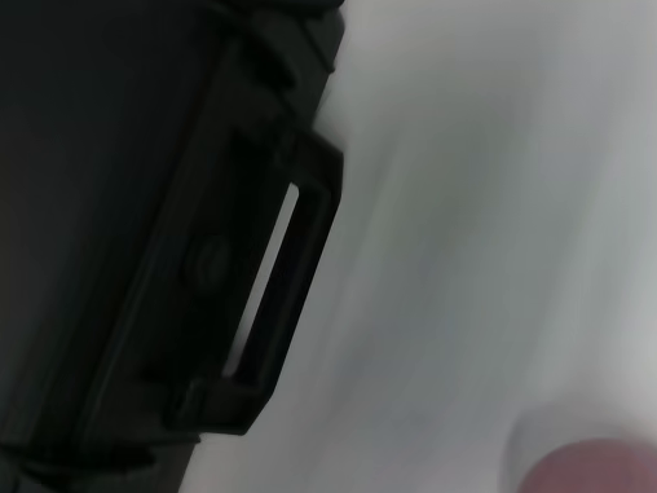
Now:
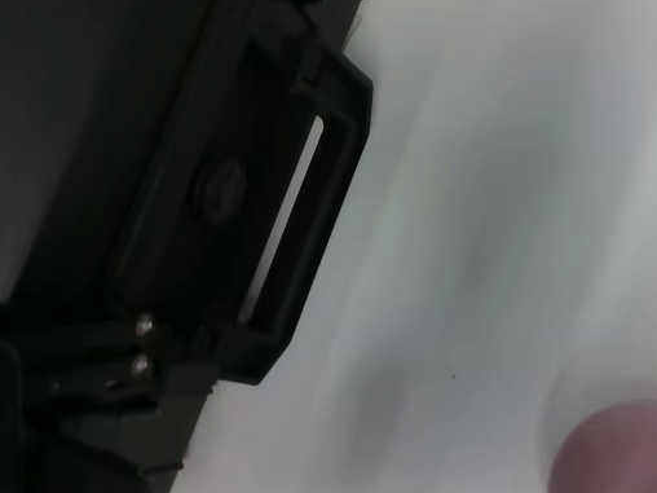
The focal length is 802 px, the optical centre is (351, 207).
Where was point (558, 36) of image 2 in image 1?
[509, 108]
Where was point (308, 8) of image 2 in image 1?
[285, 93]
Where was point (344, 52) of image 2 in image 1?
[315, 126]
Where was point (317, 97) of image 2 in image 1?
[292, 171]
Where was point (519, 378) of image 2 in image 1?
[482, 420]
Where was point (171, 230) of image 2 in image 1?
[165, 302]
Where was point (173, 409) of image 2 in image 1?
[166, 460]
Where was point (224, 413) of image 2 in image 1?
[212, 460]
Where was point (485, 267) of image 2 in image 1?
[449, 318]
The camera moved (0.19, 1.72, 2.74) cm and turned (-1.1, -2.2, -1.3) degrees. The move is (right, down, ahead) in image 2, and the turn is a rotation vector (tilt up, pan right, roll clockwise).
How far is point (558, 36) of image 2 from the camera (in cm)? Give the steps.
Same point in image 1: (509, 108)
Lens distortion: small
Corrected for the turn = (509, 108) rotated by (1.1, 2.2, 1.3) degrees = (544, 95)
Parallax in y = 95 − 36 = 59 px
Pixels from centre = 95 − 207 = -112 px
Depth = (focal length × move down − pixels from centre × move ahead) ÷ parallax = (802 × 1.72 − (-112) × 2.74) ÷ 59 = (1379.44 − (-306.88)) ÷ 59 = 1686.32 ÷ 59 = 28.6 cm
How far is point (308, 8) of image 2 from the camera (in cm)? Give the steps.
Same point in image 1: (285, 93)
Lens distortion: small
Corrected for the turn = (285, 93) rotated by (1.1, 2.2, 1.3) degrees = (319, 76)
Parallax in y = 76 − 8 = 68 px
Pixels from centre = 76 − 207 = -131 px
Depth = (focal length × move down − pixels from centre × move ahead) ÷ parallax = (802 × 1.72 − (-131) × 2.74) ÷ 68 = (1379.44 − (-358.94)) ÷ 68 = 1738.38 ÷ 68 = 25.6 cm
